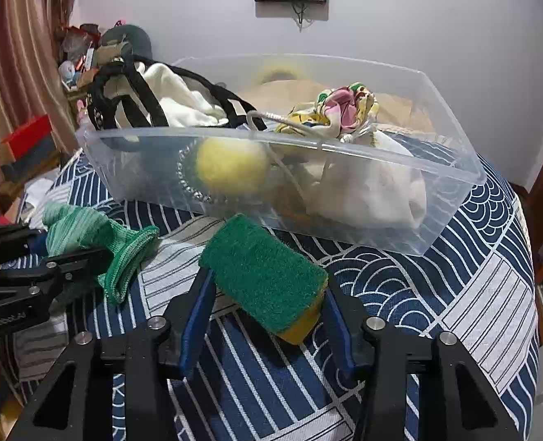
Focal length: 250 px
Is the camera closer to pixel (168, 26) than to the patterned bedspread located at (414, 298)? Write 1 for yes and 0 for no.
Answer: 0
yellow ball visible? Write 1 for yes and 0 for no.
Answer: 1
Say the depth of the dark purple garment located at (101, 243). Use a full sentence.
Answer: This image doesn't seem to have a dark purple garment in it.
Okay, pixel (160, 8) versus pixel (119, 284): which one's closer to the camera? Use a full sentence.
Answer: Comparing pixel (160, 8) with pixel (119, 284), the nearer to the camera is pixel (119, 284).
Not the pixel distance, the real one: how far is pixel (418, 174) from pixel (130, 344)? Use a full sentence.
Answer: The direct distance between pixel (418, 174) and pixel (130, 344) works out to 5.2 in.
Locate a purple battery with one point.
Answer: I can't spot any purple battery.
